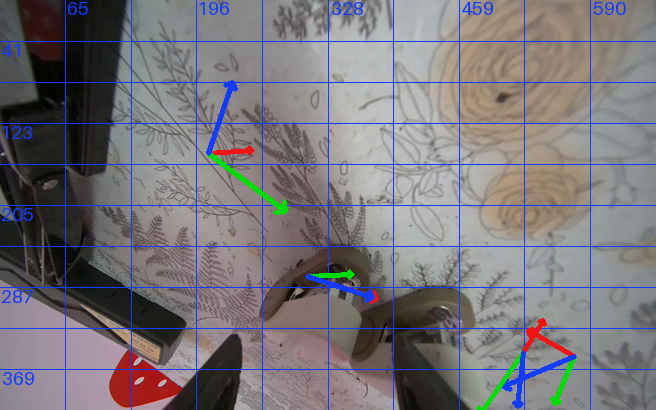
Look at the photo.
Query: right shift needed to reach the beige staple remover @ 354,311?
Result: Yep
